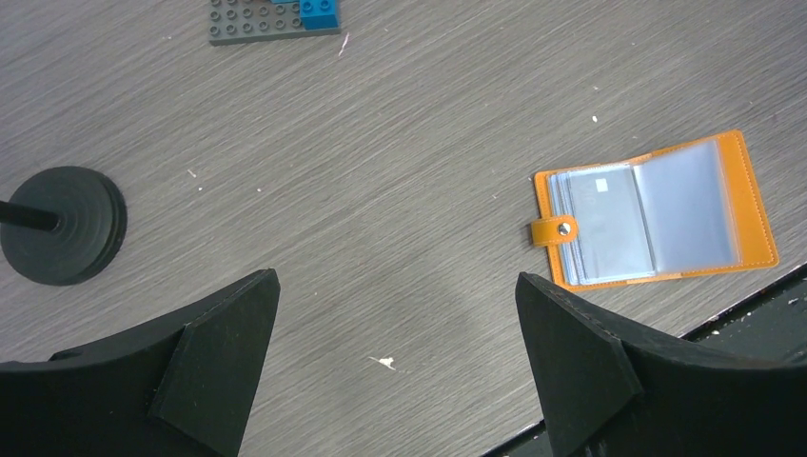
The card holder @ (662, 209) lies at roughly 33 cm from the camera.
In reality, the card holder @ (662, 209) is 10 cm wide.
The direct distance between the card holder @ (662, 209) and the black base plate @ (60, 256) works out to 51 cm.
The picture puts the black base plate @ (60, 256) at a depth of 36 cm.
